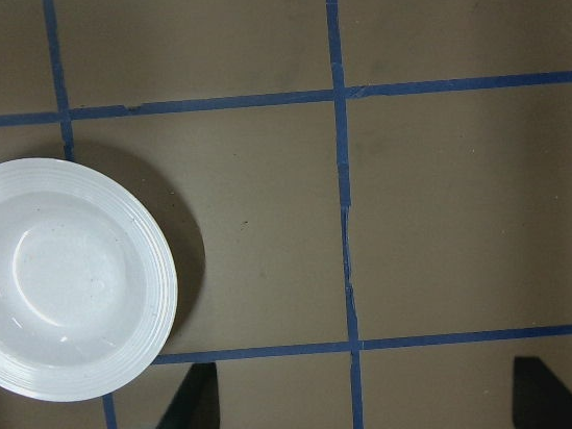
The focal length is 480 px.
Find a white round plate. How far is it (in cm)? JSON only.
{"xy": [64, 279], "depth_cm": 44.9}
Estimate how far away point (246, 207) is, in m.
0.447
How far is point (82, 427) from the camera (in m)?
0.481
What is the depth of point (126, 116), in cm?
43.3
